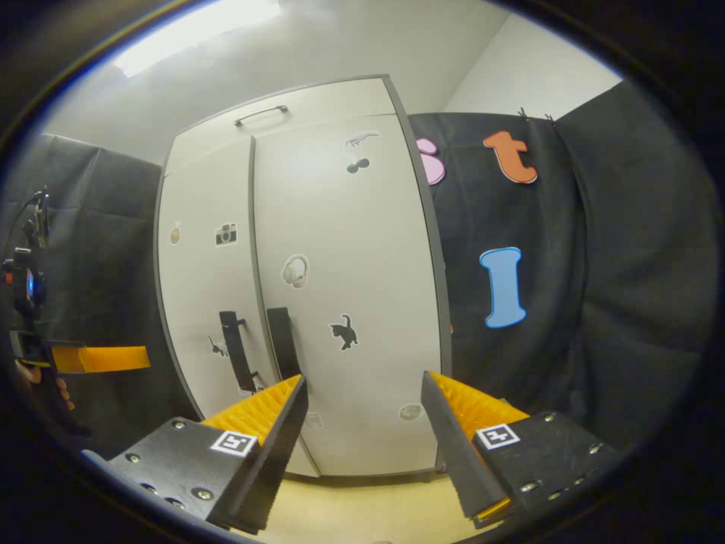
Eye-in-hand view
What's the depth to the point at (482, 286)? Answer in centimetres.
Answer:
83.0 centimetres
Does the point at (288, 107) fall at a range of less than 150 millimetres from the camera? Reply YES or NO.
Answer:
NO
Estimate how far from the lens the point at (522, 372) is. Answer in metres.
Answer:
0.774 metres
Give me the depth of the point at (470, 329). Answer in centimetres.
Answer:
84.7 centimetres
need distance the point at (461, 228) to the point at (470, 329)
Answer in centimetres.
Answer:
44.3 centimetres
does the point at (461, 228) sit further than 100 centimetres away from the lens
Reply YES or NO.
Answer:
NO
